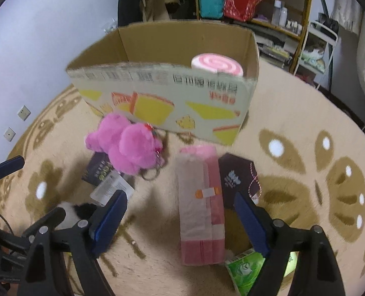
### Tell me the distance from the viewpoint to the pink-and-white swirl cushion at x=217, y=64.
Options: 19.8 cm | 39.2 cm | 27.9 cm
19.8 cm

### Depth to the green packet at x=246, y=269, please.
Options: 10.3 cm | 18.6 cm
10.3 cm

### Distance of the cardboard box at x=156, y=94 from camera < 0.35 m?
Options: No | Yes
Yes

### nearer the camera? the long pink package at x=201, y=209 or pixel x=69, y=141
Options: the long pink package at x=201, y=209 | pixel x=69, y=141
the long pink package at x=201, y=209

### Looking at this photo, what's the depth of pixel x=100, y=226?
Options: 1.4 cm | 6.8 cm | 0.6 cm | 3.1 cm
6.8 cm

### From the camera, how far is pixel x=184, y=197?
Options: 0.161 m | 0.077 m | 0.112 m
0.161 m

